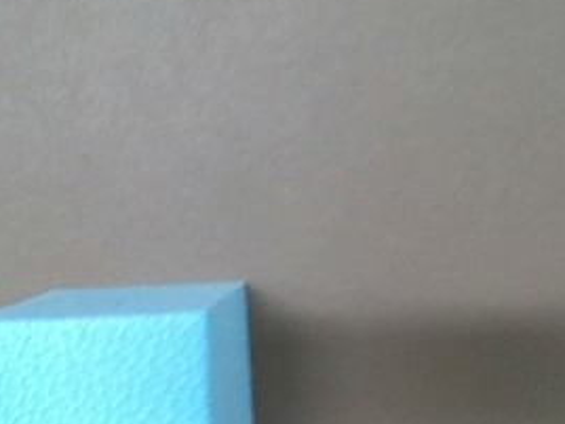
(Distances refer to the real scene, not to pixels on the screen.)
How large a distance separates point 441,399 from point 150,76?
0.414 feet

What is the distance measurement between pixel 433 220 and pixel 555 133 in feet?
0.13

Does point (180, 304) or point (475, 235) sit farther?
point (475, 235)

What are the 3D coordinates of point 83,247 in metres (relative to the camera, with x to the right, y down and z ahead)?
(-0.060, 0.011, 0.243)

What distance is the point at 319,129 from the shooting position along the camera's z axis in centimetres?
23.7

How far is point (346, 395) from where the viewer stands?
23.7 centimetres

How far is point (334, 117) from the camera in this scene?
236mm

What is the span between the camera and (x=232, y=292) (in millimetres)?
219

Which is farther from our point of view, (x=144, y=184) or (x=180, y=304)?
(x=144, y=184)

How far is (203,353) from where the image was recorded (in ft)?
0.58

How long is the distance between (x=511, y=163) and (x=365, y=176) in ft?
0.13

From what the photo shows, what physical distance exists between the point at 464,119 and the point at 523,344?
0.215 feet

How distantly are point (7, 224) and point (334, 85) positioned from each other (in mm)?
107

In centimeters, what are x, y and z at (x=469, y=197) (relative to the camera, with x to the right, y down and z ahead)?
(5.2, -0.4, 23.3)

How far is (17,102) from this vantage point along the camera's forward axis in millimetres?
244

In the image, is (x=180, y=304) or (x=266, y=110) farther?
(x=266, y=110)

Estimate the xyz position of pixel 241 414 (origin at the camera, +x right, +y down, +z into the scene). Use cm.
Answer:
(-1.1, 5.5, 21.8)

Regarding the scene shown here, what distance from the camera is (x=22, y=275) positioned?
9.63 inches

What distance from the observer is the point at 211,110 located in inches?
9.41

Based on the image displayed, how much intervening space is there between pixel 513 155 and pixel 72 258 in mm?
131

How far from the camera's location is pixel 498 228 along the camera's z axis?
233mm
